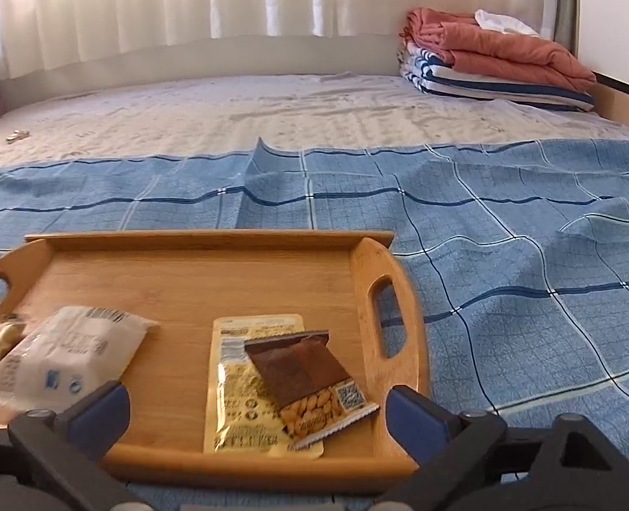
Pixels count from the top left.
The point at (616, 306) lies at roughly 34.0 cm from the camera.
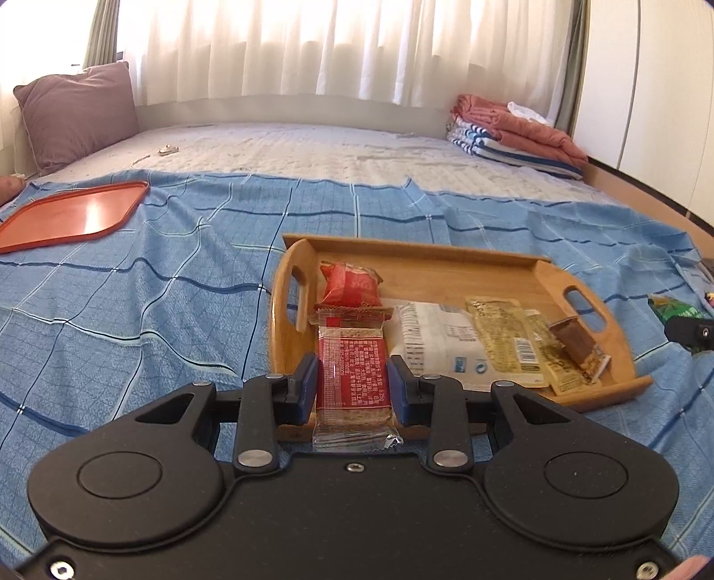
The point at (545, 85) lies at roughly 132.4 cm from the camera.
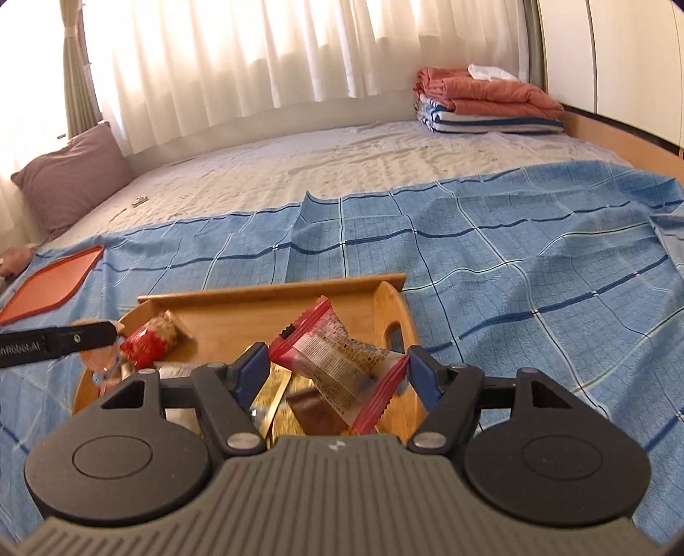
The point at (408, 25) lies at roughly 110.3 cm from the camera.
